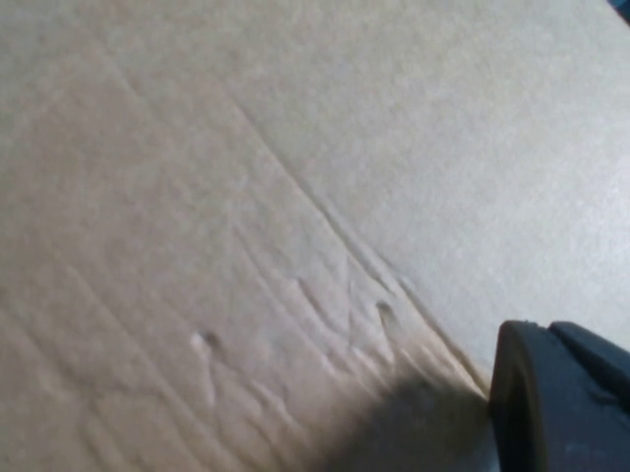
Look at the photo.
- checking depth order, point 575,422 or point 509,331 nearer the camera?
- Point 575,422
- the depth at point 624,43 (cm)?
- 19.2 centimetres
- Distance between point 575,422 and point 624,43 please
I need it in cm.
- 15.7 centimetres
